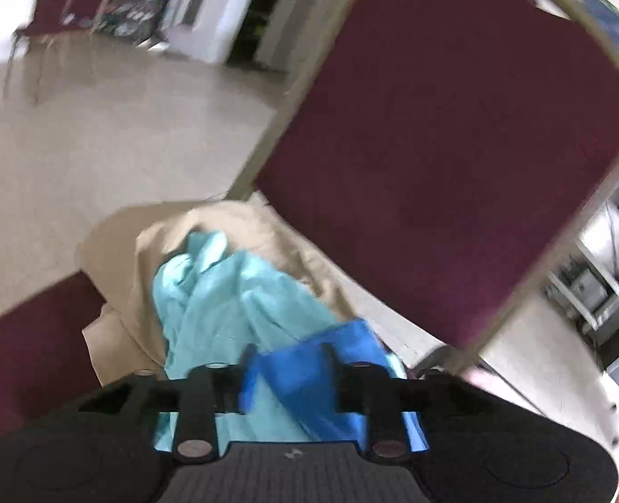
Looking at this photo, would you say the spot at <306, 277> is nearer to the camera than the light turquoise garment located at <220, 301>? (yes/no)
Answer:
No.
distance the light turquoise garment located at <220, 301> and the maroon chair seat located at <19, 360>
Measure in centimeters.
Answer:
About 18.7 centimeters.
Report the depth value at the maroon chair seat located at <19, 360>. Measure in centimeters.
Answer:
About 18.0 centimeters.
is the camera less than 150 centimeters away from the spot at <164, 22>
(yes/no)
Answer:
No.
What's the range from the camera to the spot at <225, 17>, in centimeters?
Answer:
About 237.3 centimeters.
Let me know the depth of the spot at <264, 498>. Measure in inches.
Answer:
About 1.7 inches.
